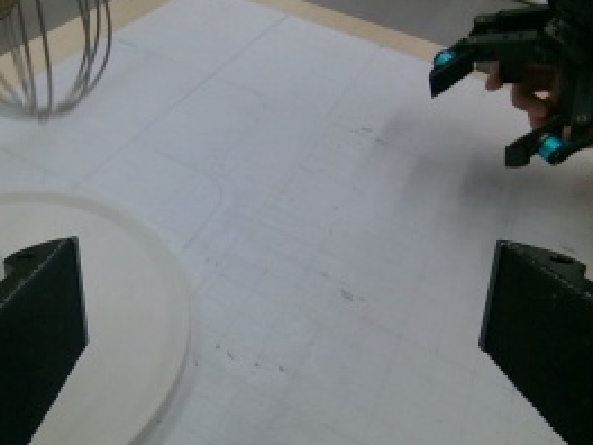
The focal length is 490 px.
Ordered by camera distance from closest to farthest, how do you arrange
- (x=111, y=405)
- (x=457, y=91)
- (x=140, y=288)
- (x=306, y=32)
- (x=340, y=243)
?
(x=111, y=405), (x=140, y=288), (x=340, y=243), (x=457, y=91), (x=306, y=32)

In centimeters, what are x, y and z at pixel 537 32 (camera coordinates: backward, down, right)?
(-38.7, -14.0, 17.6)

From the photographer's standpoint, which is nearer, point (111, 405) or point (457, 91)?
point (111, 405)

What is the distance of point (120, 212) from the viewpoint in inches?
12.75

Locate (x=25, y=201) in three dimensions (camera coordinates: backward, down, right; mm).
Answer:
(-313, -15, -185)

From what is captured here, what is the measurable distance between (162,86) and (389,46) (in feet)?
1.080

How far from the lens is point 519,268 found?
9.2 centimetres

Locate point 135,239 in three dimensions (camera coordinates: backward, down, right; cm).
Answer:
(-31.1, 1.1, -10.6)

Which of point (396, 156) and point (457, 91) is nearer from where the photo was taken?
point (396, 156)

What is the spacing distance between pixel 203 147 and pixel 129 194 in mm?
86

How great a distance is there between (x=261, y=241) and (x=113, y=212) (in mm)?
105

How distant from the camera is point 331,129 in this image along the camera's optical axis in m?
0.471

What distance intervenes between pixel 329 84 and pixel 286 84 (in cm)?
4.8

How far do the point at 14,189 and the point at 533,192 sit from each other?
1.408ft

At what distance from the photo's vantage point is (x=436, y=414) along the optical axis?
0.928ft

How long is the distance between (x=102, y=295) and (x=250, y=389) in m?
0.103

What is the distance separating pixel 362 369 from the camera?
29.3cm

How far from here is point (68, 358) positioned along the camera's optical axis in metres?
0.086

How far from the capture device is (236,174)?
1.300 ft

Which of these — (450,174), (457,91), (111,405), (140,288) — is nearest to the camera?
(111,405)

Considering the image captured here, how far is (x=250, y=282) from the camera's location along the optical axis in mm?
320

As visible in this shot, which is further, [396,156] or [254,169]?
[396,156]

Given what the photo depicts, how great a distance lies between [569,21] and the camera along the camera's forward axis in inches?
14.39
